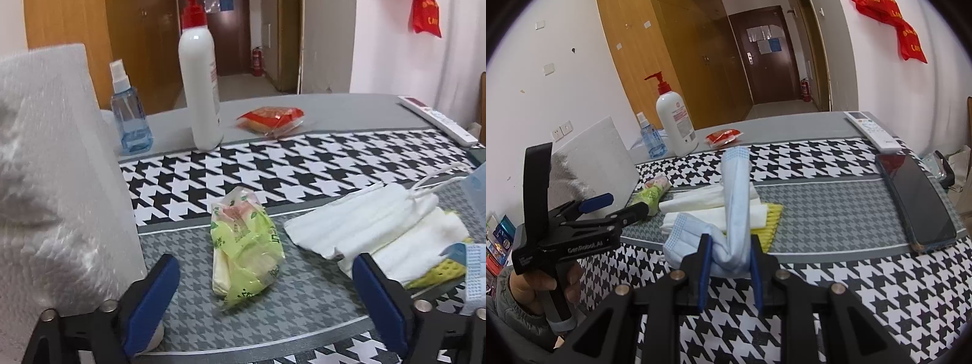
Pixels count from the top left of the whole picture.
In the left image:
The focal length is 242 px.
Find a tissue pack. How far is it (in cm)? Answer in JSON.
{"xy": [246, 250], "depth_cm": 13.6}
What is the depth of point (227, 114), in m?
0.372
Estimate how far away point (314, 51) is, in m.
1.548
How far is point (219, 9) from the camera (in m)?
2.765
